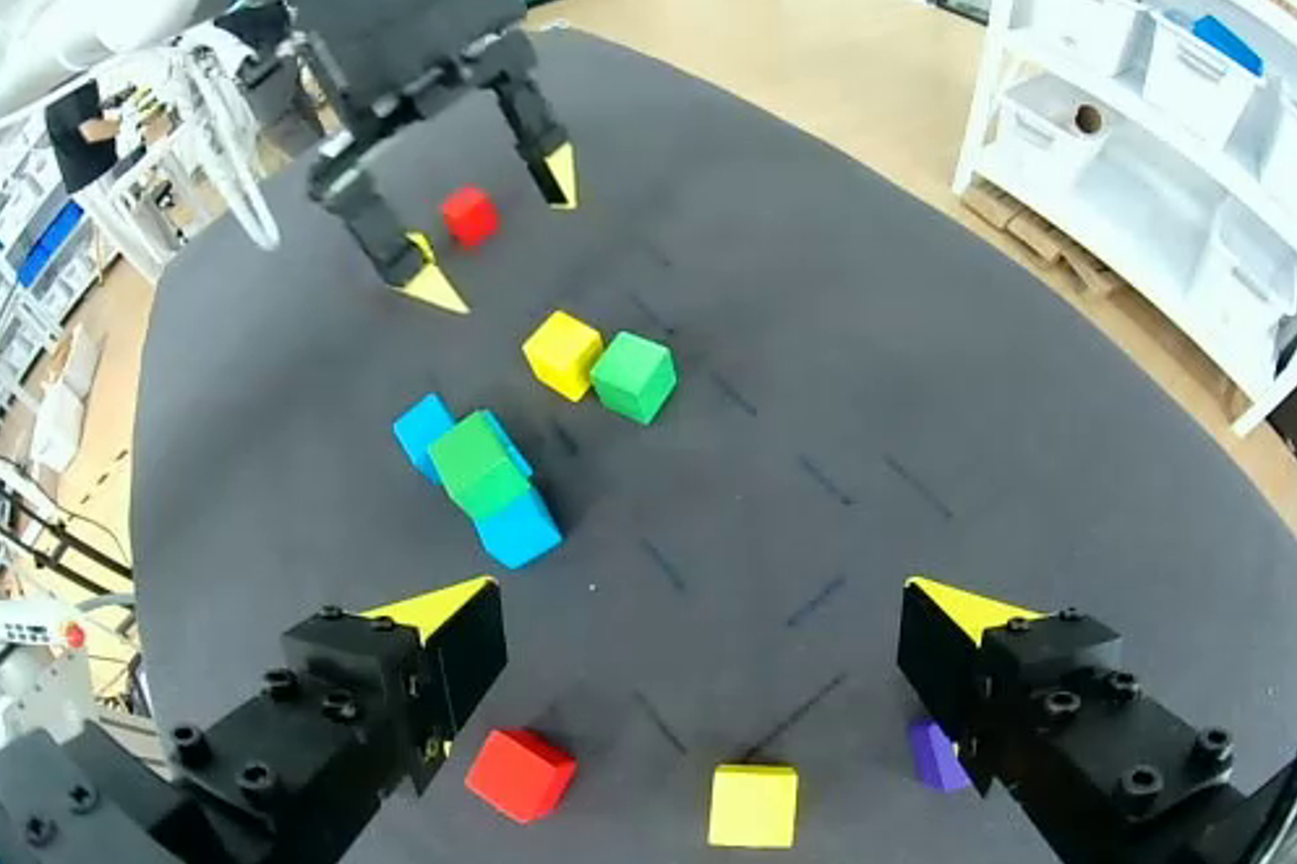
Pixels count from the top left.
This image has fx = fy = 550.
**A bar sliding in from the right side of the image would reach which one last, the yellow cube at (752, 797) or the red cube at (523, 776)? Answer in JSON.**
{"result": "the red cube"}

**With view-space z negative in front of the camera, would the red cube at (523, 776) or the green cube at (632, 374) have a z of smaller magnitude? Answer the green cube at (632, 374) or the red cube at (523, 776). Answer in JSON.**
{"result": "the red cube"}

**Moving the yellow cube at (752, 797) and the green cube at (632, 374) only sideways so that one eclipses the other as seen from the camera, which gets eclipsed, the yellow cube at (752, 797) or the green cube at (632, 374)? Answer in JSON.**
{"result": "the green cube"}

**Which would survive longer if the image were gradually cropped from the right: the red cube at (523, 776) or the yellow cube at (752, 797)? Answer in JSON.**
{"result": "the red cube"}

**Reading the photo as a north-up map, which of the green cube at (632, 374) or the yellow cube at (752, 797) would you reach first when walking in from its southern edge? Answer in JSON.**
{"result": "the yellow cube"}

